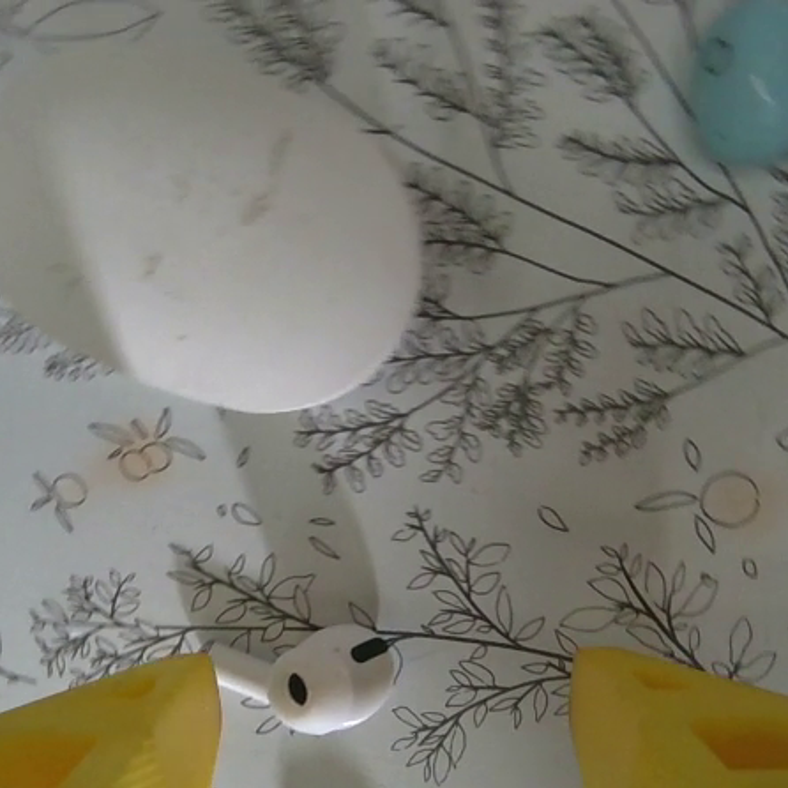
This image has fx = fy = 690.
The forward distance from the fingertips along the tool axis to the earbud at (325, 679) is 0.7 centimetres.
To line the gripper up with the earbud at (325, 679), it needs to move 1.0 centimetres to the left.
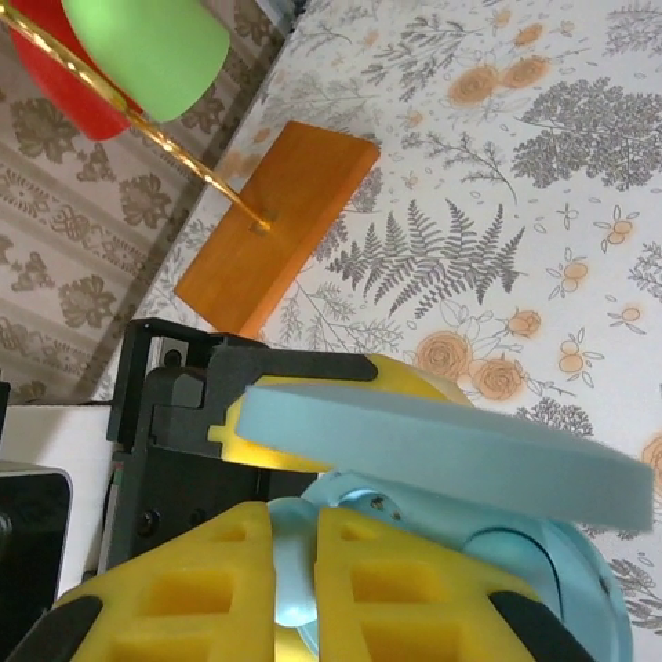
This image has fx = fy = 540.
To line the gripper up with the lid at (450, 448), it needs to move 1.9 centimetres to the right.
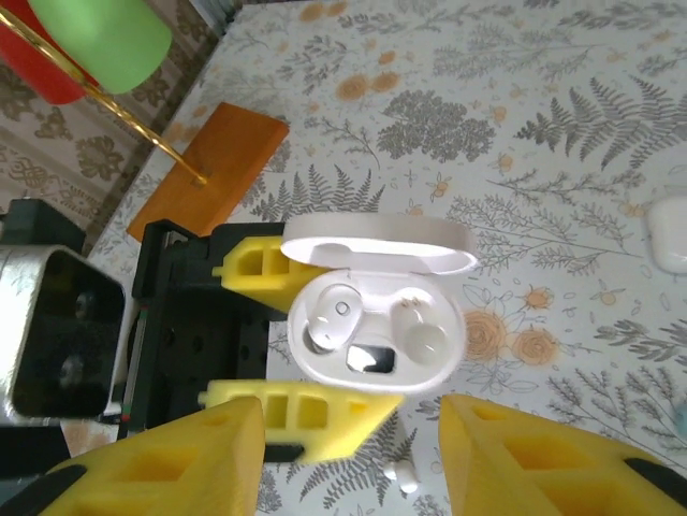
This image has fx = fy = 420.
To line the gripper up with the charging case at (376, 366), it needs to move 0.9 centimetres to the right.
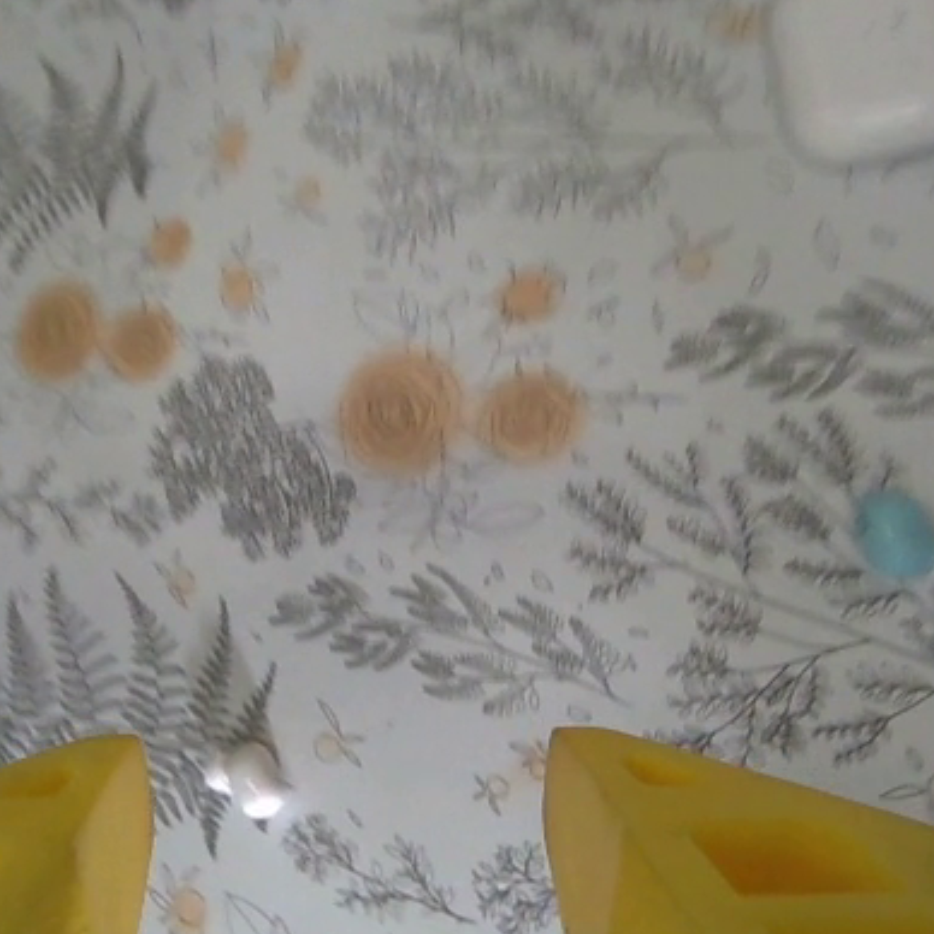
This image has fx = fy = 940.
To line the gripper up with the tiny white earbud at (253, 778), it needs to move 2.4 centimetres to the left.
